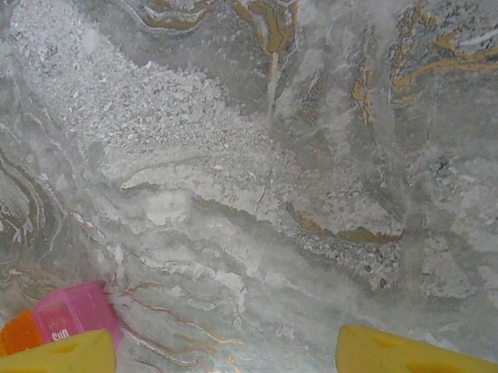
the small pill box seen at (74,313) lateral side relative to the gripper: Left.
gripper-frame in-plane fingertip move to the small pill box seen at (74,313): Left: 67 millimetres / down: 34 millimetres.
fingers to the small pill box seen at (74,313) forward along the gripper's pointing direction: 51 millimetres.
